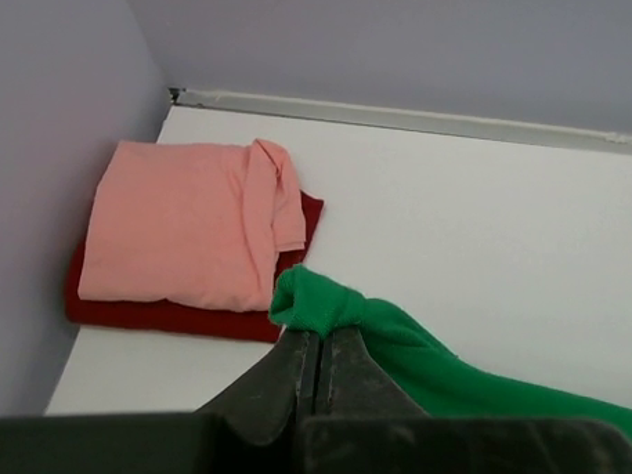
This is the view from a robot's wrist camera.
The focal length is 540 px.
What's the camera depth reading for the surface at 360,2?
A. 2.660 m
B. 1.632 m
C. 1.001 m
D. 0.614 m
D.
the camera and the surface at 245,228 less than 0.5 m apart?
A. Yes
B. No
B.
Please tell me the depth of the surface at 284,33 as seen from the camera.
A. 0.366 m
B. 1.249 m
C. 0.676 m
C.
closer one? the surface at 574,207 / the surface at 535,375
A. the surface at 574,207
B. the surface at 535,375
B.
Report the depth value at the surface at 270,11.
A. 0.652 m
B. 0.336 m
A.
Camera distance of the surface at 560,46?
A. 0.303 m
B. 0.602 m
B.
